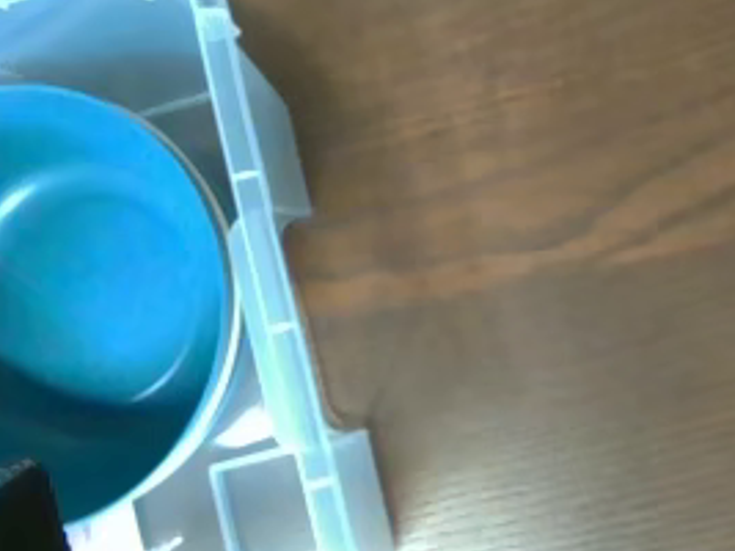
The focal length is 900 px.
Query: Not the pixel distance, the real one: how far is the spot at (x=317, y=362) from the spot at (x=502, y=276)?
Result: 95 mm
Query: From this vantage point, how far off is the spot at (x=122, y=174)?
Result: 396 mm
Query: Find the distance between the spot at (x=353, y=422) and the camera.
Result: 424 mm
